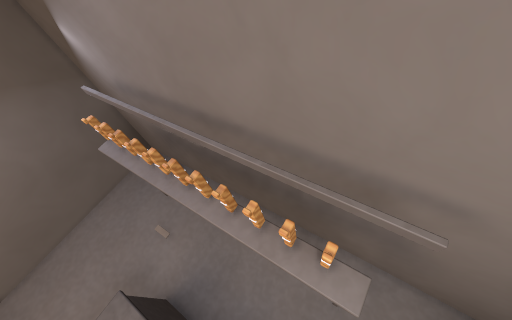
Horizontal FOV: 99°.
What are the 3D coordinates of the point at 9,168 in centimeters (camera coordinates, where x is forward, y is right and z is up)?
(158.8, -178.3, -6.1)

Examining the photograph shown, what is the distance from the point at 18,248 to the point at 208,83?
88.07 inches

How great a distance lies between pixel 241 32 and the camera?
0.614m

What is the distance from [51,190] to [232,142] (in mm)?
1757

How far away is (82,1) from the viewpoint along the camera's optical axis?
0.941m

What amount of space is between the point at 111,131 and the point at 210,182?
99.7 centimetres

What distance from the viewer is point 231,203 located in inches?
38.23

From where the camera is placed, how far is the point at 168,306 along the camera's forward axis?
1.494 meters

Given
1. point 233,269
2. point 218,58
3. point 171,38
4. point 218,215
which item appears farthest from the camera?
point 233,269

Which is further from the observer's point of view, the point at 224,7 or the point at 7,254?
the point at 7,254

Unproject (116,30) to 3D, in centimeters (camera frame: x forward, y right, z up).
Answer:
(97.2, -61.7, 57.3)

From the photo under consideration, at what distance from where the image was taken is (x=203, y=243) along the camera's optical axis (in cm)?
180.4

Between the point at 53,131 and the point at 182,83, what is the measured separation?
1.444 meters

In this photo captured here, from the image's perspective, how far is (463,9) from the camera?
34.7 cm

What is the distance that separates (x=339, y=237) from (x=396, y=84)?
1.192 metres

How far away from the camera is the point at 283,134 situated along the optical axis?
88.5 centimetres

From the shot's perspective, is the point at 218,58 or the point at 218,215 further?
the point at 218,215

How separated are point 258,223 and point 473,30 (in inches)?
31.50

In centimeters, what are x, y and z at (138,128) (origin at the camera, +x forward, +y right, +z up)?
(217.8, -116.5, 31.2)

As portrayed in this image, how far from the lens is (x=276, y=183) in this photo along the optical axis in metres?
1.322

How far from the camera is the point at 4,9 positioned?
51.96 inches

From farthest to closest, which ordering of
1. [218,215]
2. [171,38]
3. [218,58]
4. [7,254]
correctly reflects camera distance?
[7,254] > [218,215] > [171,38] > [218,58]

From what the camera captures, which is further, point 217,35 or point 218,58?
point 218,58
